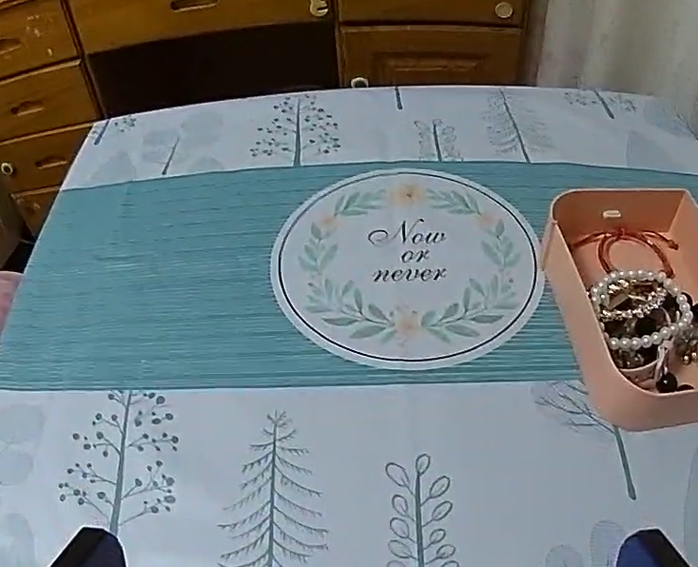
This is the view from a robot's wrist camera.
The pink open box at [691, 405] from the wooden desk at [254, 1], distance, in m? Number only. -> 0.945
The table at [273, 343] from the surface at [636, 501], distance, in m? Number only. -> 0.258
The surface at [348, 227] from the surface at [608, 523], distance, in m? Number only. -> 0.291
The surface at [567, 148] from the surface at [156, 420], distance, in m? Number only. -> 0.434
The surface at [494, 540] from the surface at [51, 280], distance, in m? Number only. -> 0.402
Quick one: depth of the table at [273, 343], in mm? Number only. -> 397
